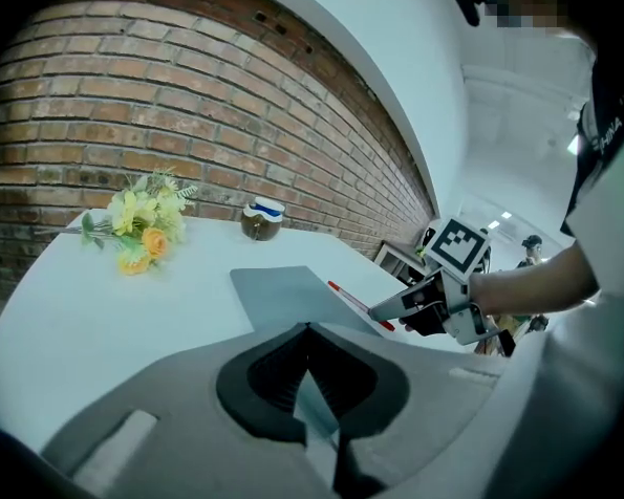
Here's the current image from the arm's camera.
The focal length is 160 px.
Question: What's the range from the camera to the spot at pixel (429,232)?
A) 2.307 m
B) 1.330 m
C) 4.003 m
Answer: A) 2.307 m

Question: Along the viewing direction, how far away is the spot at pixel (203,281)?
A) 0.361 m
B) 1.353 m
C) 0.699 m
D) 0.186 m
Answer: D) 0.186 m

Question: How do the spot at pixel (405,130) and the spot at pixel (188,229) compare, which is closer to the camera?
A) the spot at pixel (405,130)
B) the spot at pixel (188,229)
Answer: B) the spot at pixel (188,229)

